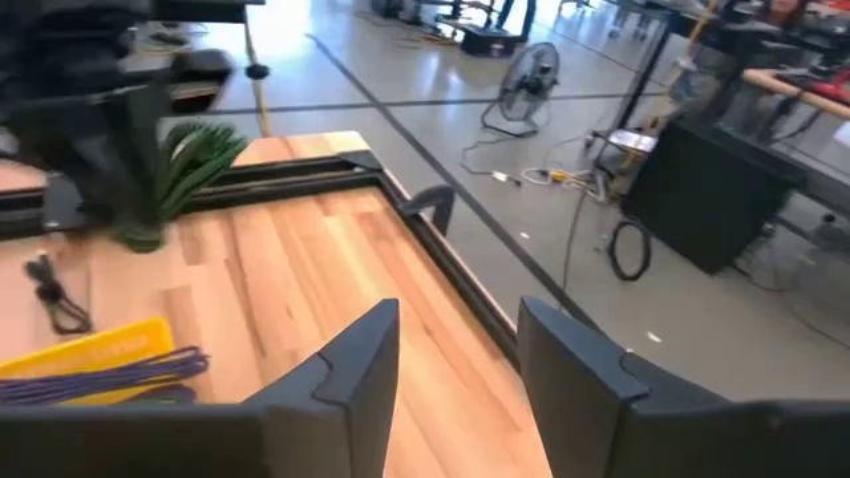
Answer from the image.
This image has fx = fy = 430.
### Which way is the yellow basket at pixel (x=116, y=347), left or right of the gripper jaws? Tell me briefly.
From what I can see, left.

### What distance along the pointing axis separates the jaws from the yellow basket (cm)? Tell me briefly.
21.7 cm along the approach axis.

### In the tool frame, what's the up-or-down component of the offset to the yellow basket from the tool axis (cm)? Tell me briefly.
Roughly 16.0 cm down.

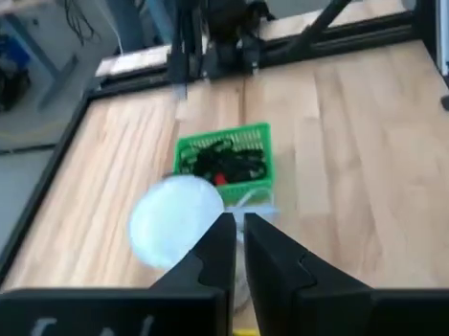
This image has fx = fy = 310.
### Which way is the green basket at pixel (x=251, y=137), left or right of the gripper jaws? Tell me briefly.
From what I can see, right.

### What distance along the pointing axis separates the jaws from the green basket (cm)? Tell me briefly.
39.2 cm along the approach axis.

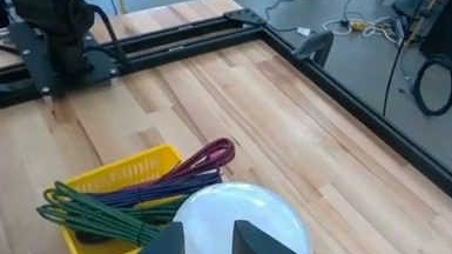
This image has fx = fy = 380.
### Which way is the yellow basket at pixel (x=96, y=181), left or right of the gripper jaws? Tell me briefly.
From what I can see, left.

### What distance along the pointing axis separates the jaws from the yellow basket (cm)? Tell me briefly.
30.1 cm along the approach axis.

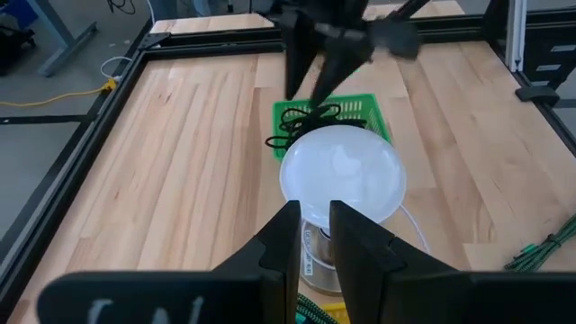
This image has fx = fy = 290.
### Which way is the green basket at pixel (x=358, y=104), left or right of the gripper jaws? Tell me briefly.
From what I can see, right.

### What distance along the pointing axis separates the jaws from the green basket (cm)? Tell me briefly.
35.5 cm along the approach axis.

